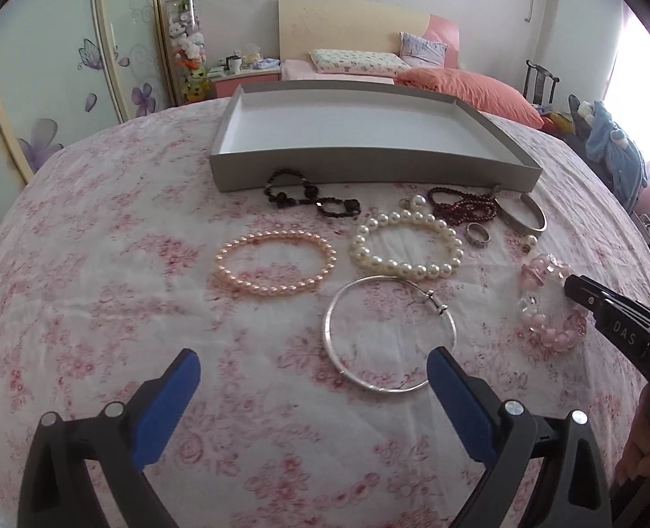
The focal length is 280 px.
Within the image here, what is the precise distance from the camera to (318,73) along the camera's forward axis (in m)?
1.414

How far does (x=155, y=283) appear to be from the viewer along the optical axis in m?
0.148

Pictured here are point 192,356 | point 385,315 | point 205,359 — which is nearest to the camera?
point 192,356

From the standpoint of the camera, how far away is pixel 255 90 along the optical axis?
1.004 feet

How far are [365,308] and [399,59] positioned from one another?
2107mm

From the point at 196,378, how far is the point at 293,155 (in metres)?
0.156

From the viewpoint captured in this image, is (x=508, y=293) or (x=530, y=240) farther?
(x=530, y=240)

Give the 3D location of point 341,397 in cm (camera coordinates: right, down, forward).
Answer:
(0.8, 6.2, 11.8)

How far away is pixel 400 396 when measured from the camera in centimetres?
11.9

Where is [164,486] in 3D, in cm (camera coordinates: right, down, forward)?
(-7.5, 10.5, 8.0)

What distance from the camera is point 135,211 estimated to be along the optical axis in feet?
0.619

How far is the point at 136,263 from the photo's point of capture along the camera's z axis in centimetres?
15.7

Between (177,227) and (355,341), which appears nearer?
(355,341)

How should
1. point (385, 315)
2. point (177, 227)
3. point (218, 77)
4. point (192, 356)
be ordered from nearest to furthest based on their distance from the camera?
point (192, 356), point (385, 315), point (177, 227), point (218, 77)

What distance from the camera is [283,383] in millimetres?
120

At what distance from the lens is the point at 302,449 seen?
0.102m

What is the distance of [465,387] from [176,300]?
151 millimetres

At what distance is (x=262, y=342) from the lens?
132 mm

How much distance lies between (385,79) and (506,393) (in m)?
1.836

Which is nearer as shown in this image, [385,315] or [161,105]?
[385,315]

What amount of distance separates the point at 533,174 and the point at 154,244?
0.357 meters

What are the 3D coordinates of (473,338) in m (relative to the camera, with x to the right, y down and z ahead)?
(0.086, 0.042, 0.138)

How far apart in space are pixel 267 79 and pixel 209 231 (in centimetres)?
184.5
